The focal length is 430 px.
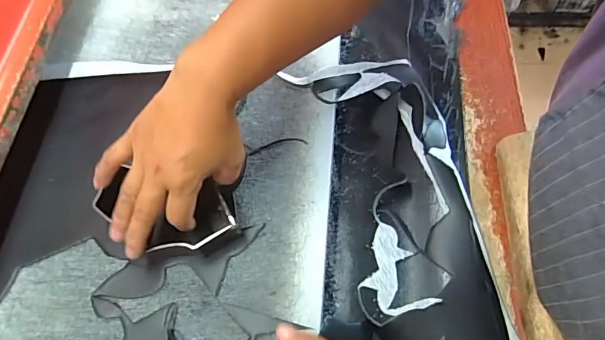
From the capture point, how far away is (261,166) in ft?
1.549

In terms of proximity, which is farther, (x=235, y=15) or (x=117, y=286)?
(x=117, y=286)

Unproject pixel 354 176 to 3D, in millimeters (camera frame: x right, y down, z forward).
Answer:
(59, 7, 494)

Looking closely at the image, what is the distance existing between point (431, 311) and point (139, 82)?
1.388 feet

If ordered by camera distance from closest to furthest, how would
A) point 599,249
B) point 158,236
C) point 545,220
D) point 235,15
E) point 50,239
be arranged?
point 599,249
point 545,220
point 235,15
point 158,236
point 50,239

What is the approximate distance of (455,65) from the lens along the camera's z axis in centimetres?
52.4

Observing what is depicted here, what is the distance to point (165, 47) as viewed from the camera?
0.558 meters

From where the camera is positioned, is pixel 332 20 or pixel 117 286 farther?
pixel 117 286

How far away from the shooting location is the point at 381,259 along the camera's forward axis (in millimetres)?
444

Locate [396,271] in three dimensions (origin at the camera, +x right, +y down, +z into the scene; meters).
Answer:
(0.095, 0.102, 0.437)

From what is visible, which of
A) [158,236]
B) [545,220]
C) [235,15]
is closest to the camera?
[545,220]

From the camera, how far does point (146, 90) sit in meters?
0.532

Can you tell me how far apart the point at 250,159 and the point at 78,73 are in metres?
0.260

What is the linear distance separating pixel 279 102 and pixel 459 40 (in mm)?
243

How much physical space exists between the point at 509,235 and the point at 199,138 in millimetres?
311

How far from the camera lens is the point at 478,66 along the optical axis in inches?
20.84

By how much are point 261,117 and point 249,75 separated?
13.6 cm

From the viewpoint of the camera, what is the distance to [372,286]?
43.3 cm

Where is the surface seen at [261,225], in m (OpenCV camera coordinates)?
(-0.041, 0.056, 0.438)

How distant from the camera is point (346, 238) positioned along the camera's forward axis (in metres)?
0.460

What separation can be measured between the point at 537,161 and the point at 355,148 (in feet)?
0.796

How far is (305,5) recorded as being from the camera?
357mm

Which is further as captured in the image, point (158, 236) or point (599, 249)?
point (158, 236)
